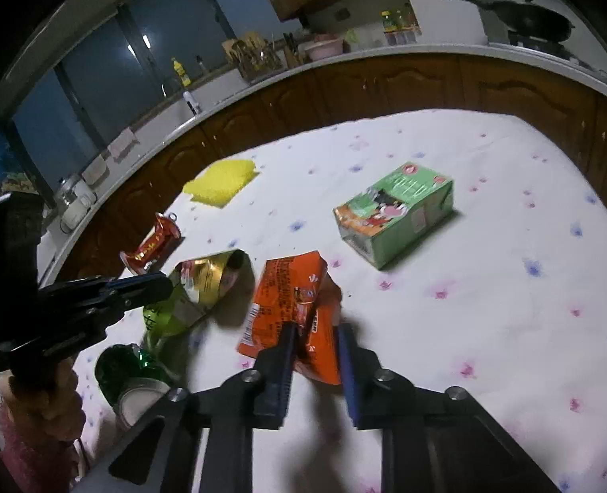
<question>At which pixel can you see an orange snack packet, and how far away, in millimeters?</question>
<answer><287, 295>, 126 millimetres</answer>
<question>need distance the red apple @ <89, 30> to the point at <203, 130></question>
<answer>I can't spot any red apple.</answer>
